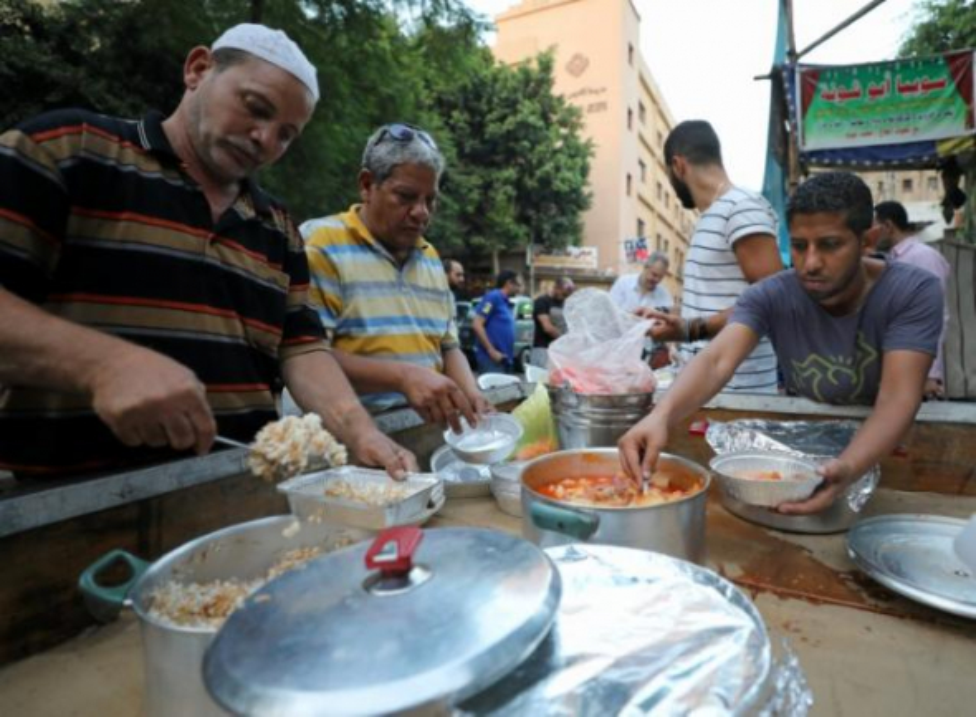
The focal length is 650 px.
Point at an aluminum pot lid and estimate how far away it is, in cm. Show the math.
Position in the image: (386, 625)
Opposite edges: (204, 674), (558, 582)
Span in pixels = √((558 − 204)² + (674 − 582)²) = 366 px
Real span ≈ 30.1 cm
Distance = focal length × real span ÷ span in pixels = 650 × 30.1 ÷ 366 = 53.5 cm
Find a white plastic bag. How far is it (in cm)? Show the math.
Position in the image: (599, 348)
Opposite edges: (571, 297), (626, 393)
Span in pixels = √((626 − 571)² + (393 − 297)²) = 111 px
Real span ≈ 24.2 cm
Distance = focal length × real span ÷ span in pixels = 650 × 24.2 ÷ 111 = 141.7 cm
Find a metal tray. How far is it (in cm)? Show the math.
Position in the image: (354, 510)
Opposite edges: (278, 489), (442, 500)
Span in pixels = √((442 − 278)² + (500 − 489)²) = 164 px
Real span ≈ 24.3 cm
Distance = focal length × real span ÷ span in pixels = 650 × 24.3 ÷ 164 = 96.3 cm
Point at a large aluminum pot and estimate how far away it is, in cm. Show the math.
Position in the image: (611, 520)
Opposite edges: (521, 494), (703, 522)
Span in pixels = √((703 − 521)² + (522 − 494)²) = 184 px
Real span ≈ 24.6 cm
Distance = focal length × real span ÷ span in pixels = 650 × 24.6 ÷ 184 = 86.9 cm
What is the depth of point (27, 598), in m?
0.826
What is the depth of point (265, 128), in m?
1.114
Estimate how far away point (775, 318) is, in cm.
144.8
